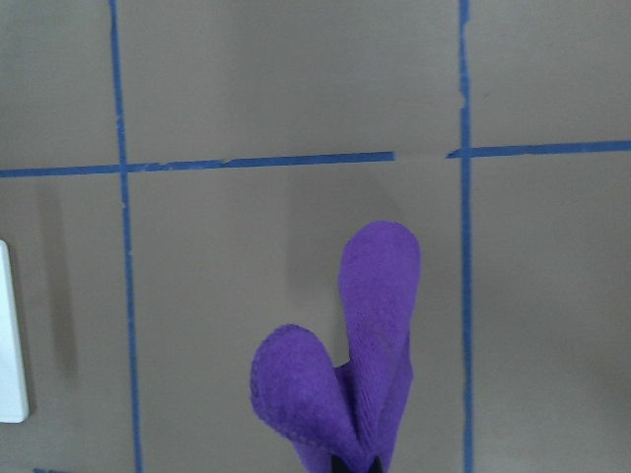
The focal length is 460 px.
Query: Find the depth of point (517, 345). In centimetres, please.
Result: Close to 46.9 cm.
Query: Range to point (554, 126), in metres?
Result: The camera is 0.449 m from point (554, 126).
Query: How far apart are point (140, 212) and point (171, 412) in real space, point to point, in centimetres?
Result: I'd say 24.7 cm.
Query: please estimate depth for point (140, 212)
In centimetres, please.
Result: Roughly 55.0 cm.
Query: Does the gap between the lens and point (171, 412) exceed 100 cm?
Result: No.
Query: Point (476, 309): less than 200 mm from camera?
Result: No.
